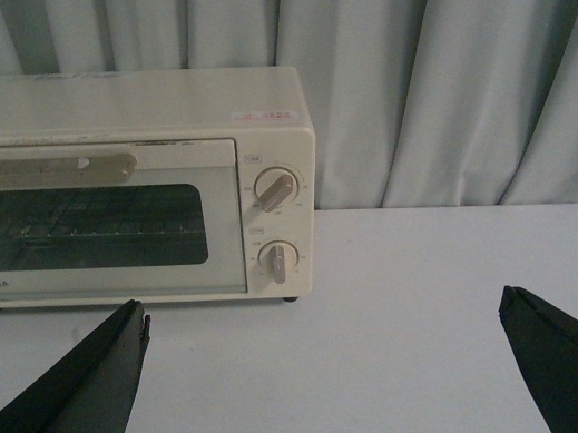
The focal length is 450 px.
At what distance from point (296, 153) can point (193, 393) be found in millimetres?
224

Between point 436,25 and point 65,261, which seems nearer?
point 65,261

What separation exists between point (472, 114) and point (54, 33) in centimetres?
49.8

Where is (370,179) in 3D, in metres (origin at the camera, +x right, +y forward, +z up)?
(0.110, 0.610, 0.050)

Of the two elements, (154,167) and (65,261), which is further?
(65,261)

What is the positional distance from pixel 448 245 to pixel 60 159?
0.449 meters

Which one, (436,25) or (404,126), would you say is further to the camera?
(404,126)

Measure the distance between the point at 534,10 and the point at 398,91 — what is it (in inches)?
6.48

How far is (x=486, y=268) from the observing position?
1.729 ft

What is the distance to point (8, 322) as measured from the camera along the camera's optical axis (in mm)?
445

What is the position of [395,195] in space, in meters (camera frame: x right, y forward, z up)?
(0.148, 0.622, 0.030)

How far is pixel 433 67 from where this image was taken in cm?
50.6

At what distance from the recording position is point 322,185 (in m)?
0.606

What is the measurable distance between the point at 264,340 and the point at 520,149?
1.378 feet

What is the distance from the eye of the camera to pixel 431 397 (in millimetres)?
383

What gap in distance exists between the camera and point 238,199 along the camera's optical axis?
38.0 centimetres

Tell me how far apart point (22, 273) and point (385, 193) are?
45.0 centimetres

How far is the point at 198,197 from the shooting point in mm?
375

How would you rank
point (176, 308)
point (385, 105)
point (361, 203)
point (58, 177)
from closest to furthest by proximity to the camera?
point (58, 177) → point (176, 308) → point (385, 105) → point (361, 203)

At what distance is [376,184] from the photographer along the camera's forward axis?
61.5cm

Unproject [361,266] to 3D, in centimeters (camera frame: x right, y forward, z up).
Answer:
(8.5, 52.8, -5.9)

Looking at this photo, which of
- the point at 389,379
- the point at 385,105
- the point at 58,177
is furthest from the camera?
the point at 385,105

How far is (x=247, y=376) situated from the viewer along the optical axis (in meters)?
0.397
